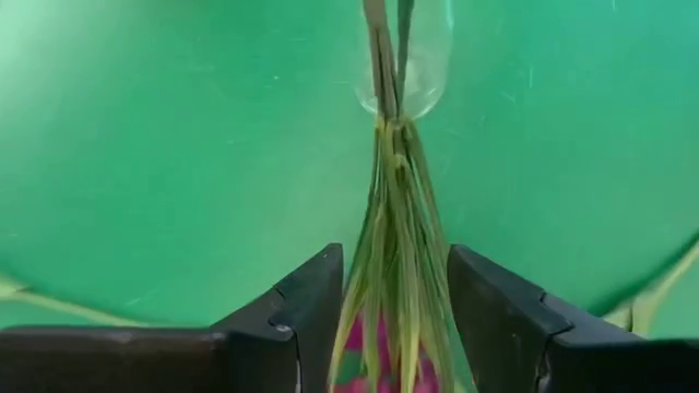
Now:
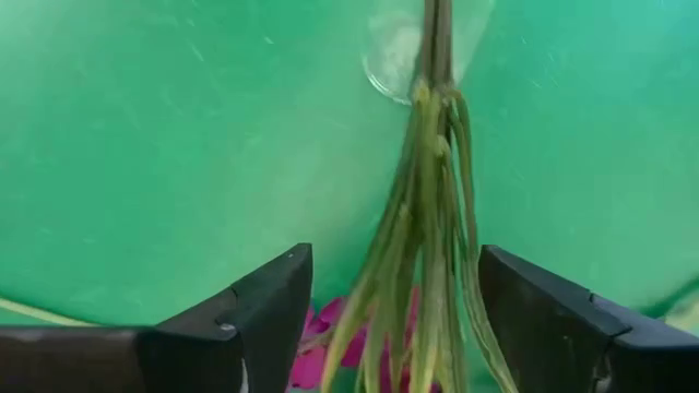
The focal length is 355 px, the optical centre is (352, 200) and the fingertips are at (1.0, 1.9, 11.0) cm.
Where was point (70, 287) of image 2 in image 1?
[126, 292]
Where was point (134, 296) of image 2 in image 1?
[180, 297]
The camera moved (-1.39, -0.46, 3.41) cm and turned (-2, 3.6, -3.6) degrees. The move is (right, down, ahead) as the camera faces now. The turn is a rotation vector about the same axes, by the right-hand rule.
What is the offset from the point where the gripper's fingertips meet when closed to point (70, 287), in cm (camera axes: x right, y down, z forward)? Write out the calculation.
Same point in image 1: (126, 292)
Lens distortion: small
Corrected for the turn = (126, 292) rotated by (2, -3.6, 3.6) degrees = (90, 267)
Disparity in x = 90 - 70 = 20 px
Pixels from centre = 90 - 352 = -262 px
Depth = (focal length * move right - pixels from centre * move ahead) / disparity = (355 * (-1.39) - (-262) * 3.41) / 20 = (-493.45 - (-893.42)) / 20 = 399.97 / 20 = 20.0 cm
Right of the camera ≈ -16.2 cm
Down from the camera ≈ 5.0 cm
Offset = (right, down, depth) - fingertips = (-16.2, 5.0, 20.0) - (1.0, 1.9, 11.0) = (-17.2, 3.1, 9.0) cm
Would closing now pinch that exact spot? no
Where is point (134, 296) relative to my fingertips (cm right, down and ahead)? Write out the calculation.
Same point in image 1: (180, 297)
Lens distortion: small
Corrected for the turn = (180, 297) rotated by (2, -3.6, 3.6) degrees = (148, 275)
Disparity in y = 275 - 296 = -21 px
Pixels from centre = 275 - 200 = 75 px
Depth = (focal length * move down - pixels from centre * move ahead) / disparity = (355 * (-0.46) - 75 * 3.41) / (-21) = (-163.3 - 255.75) / (-21) = -419.05 / (-21) = 20.0 cm
Right of the camera = (x - centre x) * depth / focal length = (134 - 352) * 20.0 / 355 = -12.3 cm
Down from the camera = (y - centre y) * depth / focal length = (296 - 200) * 20.0 / 355 = 5.4 cm
Offset = (right, down, depth) - fingertips = (-12.3, 5.4, 20.0) - (1.0, 1.9, 11.0) = (-13.3, 3.5, 9.0) cm
Would closing now pinch that exact spot? no
